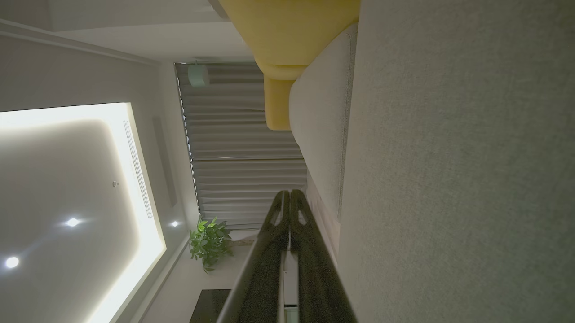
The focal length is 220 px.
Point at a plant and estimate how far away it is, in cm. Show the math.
Position in the image: (210, 238)
Opposite edges: (209, 224), (212, 270)
Size in the image = √((212 - 209)² + (270 - 224)²) = 46 px
Actual size ≈ 70.9 cm
Distance from the camera = focal length × actual size / size in the image = 220 × 70.9 / 46 = 339.1 cm
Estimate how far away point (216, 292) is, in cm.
290.9
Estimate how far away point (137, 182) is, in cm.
296.7
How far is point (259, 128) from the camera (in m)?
3.724
